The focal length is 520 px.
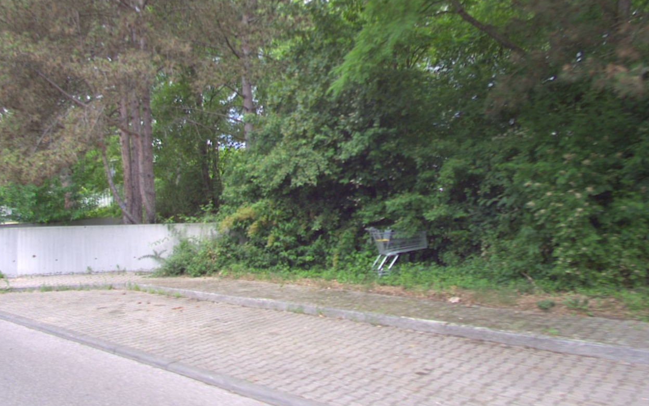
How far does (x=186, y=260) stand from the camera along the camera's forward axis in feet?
36.9

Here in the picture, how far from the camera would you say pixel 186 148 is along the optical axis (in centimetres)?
2301

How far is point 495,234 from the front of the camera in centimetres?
869

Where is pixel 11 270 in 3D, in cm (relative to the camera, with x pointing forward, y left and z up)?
(1164, 727, -152)

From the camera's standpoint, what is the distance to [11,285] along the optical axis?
10613mm

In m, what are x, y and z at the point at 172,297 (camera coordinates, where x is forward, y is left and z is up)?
(9.32, 2.79, -1.68)

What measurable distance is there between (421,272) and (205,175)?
634 inches

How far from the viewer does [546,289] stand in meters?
7.36

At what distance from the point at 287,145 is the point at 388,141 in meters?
3.03

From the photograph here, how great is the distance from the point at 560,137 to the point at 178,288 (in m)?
6.82

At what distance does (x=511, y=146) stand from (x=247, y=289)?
4973 millimetres

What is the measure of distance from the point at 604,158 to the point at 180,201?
20054 mm

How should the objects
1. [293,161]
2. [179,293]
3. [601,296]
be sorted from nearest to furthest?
[601,296] < [179,293] < [293,161]

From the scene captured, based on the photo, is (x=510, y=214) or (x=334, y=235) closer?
(x=510, y=214)

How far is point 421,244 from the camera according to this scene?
33.1 ft

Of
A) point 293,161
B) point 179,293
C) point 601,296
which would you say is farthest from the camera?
point 293,161

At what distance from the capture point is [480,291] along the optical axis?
296 inches

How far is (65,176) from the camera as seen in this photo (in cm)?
1059

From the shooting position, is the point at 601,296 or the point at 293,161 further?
the point at 293,161

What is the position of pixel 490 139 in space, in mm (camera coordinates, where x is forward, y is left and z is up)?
(9562, -3002, 1114)

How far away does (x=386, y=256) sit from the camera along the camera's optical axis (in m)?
9.81

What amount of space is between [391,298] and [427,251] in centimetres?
232

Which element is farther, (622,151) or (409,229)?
(409,229)
